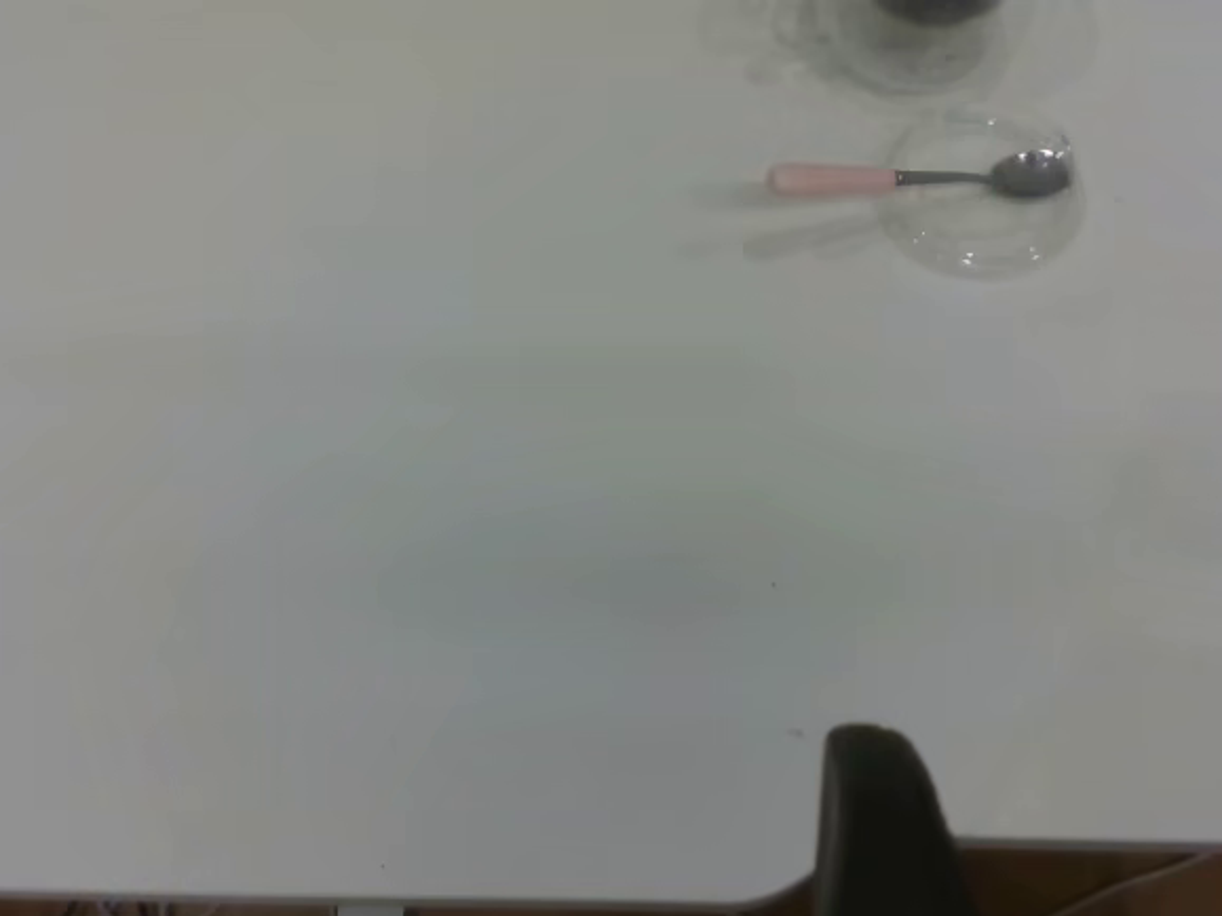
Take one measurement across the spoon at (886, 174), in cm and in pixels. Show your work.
Physical span ~ 13.2 cm
Opposite edges: (769, 174), (1071, 174)
Apparent span = 1071 - 769 = 302 px
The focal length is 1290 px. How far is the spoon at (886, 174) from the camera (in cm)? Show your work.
Distance = focal length * physical span / apparent span = 1290 * 13.2 / 302 = 56.4 cm
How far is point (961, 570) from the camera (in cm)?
49.8
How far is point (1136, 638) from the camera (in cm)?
48.6
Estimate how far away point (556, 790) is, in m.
0.46
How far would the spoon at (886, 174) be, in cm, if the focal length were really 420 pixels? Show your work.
Distance = focal length * physical span / apparent span = 420 * 13.2 / 302 = 18.4 cm
